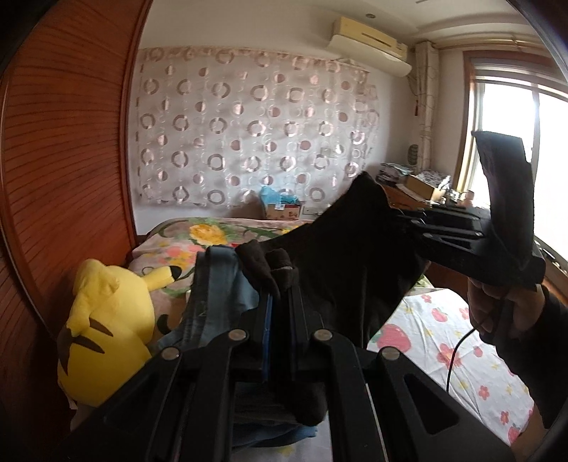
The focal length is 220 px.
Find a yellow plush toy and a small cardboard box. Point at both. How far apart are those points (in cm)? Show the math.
Yellow plush toy: pixel (107, 331), depth ≈ 30.8 cm
Small cardboard box: pixel (287, 212), depth ≈ 186.6 cm
Gap across the image ≈ 56.7 cm
Depth gap = 186.6 - 30.8 = 155.8 cm
Straight-line distance = sqrt(gap across the image^2 + depth gap^2) = sqrt(56.7^2 + 155.8^2) = 165.8 cm
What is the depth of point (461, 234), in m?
0.130
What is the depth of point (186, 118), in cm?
150.3
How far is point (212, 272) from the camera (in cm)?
24.9
